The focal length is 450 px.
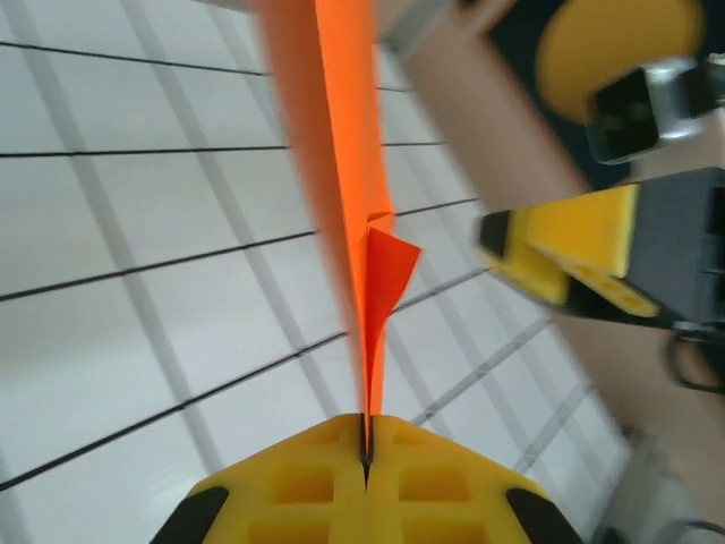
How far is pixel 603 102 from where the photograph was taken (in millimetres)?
241

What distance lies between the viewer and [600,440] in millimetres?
567

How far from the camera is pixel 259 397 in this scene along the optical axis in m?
0.32

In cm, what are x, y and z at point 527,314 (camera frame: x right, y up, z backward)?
(22.4, -5.4, -60.1)

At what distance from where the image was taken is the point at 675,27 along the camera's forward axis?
1.789ft

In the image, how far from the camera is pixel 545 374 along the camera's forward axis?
56.0cm

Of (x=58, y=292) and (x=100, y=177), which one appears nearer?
(x=58, y=292)

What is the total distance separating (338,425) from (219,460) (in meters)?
0.24

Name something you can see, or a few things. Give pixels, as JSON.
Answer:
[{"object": "orange paper", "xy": [351, 170]}]

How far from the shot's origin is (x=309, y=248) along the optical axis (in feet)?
1.38

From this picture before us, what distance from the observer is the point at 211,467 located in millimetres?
283

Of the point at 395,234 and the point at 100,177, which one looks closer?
the point at 100,177

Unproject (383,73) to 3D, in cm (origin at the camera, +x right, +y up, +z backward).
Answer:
(3.5, 30.4, -67.3)

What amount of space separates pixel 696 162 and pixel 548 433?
0.38m

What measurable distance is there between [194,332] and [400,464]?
0.28 meters

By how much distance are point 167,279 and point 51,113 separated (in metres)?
0.15

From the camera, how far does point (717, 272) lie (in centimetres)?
17.4

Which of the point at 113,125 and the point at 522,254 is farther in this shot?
the point at 113,125
